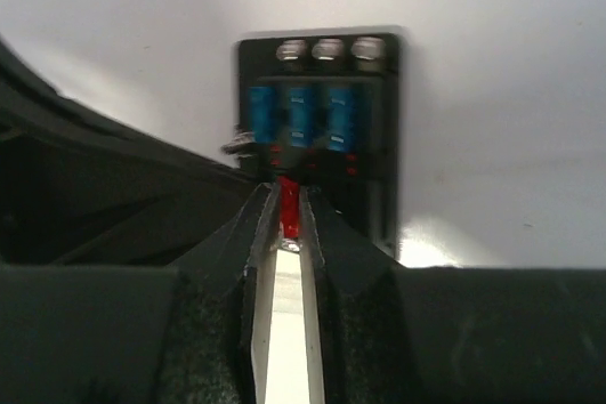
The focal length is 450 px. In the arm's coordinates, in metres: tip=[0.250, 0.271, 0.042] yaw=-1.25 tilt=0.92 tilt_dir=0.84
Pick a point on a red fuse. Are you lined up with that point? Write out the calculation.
Red fuse: at (289, 187)
Going straight down, the gripper lands at: (279, 194)
Gap right in the image ≈ 0.003 m
Gap up in the image ≈ 0.003 m
Image right, in the arm's axes = (cos(yaw), sin(yaw)) = (cos(-1.25), sin(-1.25)) = (0.315, -0.949)
Image up, in the arm's axes = (-sin(yaw), cos(yaw)) = (0.949, 0.315)
Move = gap right · image right + gap up · image up = 0.003 · (0.315, -0.949) + 0.003 · (0.949, 0.315) = (0.004, -0.002) m
Goal = tip + move = (0.250, 0.271) + (0.004, -0.002) = (0.254, 0.269) m
Length of the move = √(0.004² + (-0.002)²) = 0.004 m
Lined up (within 0.02 m)? 0.004 < 0.02, so yes
